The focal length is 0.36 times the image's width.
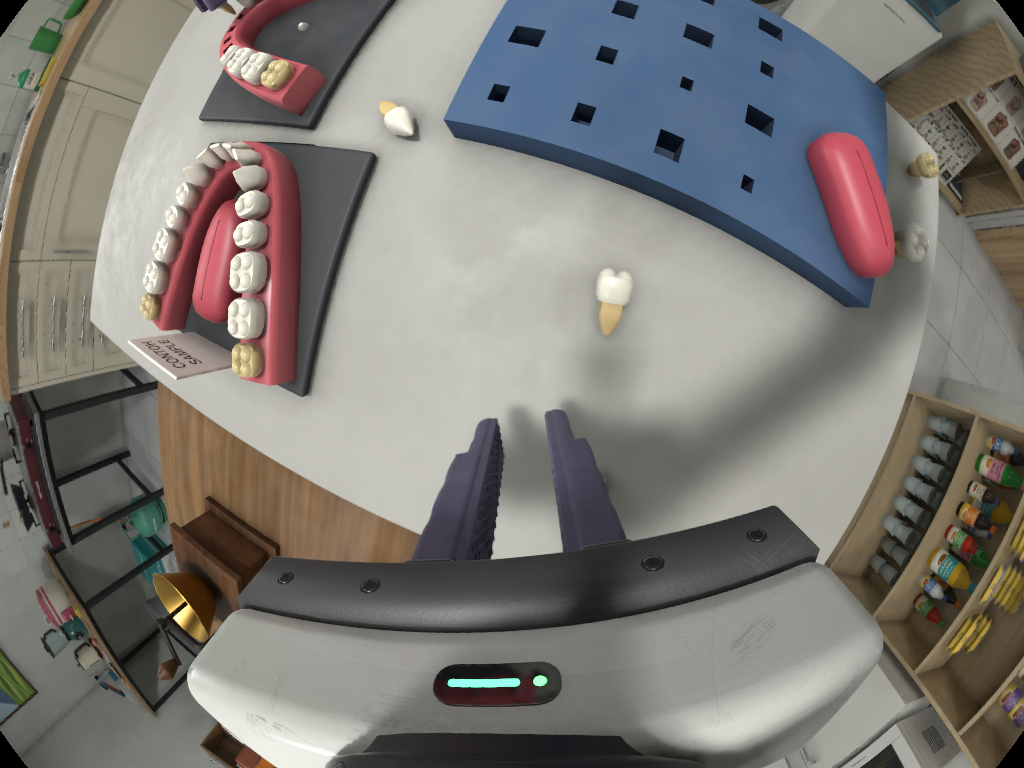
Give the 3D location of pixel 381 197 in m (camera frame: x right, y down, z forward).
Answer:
(-0.105, -0.150, 0.261)

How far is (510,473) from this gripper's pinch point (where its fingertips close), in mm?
94

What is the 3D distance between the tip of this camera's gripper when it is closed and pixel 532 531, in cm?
13.3

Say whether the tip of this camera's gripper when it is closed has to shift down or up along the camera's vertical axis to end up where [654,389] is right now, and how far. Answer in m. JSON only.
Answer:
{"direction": "up", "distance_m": 0.024}

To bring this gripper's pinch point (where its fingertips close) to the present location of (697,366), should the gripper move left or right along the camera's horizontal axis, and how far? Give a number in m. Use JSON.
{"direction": "right", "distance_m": 0.133}

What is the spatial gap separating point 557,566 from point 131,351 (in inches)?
24.34

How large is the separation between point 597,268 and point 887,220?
240mm

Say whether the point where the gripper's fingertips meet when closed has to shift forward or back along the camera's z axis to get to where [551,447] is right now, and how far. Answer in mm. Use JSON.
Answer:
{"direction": "back", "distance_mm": 52}

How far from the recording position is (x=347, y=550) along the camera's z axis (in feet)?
1.192

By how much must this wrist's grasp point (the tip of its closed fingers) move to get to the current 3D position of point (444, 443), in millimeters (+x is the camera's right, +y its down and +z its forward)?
(-61, 19, 85)

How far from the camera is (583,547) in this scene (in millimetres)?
86

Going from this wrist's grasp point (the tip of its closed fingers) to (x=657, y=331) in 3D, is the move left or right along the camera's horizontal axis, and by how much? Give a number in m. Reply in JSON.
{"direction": "right", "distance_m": 0.099}

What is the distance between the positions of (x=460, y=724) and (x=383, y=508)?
0.303m

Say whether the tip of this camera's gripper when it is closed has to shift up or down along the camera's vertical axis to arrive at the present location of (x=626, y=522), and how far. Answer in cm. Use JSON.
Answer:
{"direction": "down", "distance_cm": 8.7}

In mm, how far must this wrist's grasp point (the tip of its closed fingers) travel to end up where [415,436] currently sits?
122

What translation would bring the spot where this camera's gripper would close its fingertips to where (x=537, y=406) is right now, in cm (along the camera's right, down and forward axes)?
(1.2, -1.1, 7.1)

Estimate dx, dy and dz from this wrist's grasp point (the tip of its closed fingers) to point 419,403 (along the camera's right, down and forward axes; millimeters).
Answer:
(-80, -13, 81)

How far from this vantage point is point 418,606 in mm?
61

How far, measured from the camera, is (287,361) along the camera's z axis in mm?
268

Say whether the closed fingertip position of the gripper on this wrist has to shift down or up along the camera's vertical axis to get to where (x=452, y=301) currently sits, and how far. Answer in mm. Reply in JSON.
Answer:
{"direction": "up", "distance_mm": 89}
